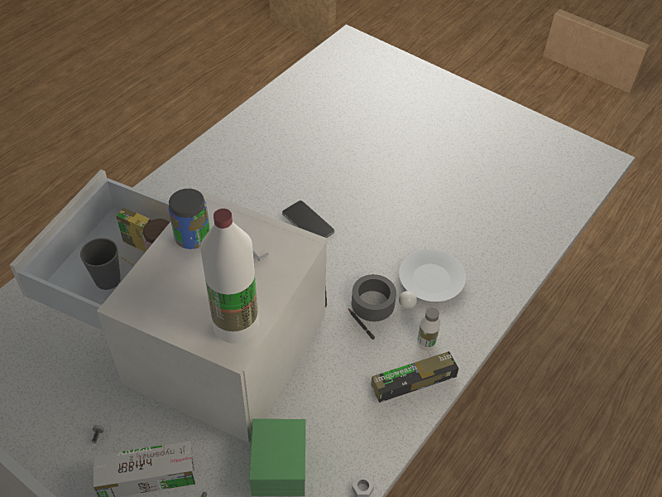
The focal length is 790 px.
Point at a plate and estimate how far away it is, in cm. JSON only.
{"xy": [432, 275], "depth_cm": 195.9}
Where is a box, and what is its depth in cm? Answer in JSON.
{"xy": [414, 376], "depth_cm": 173.3}
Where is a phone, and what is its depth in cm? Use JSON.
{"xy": [307, 219], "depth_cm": 206.2}
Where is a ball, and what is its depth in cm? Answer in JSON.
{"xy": [407, 300], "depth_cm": 186.5}
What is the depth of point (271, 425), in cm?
160.4
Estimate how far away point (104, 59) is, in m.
3.511
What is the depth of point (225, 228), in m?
1.288
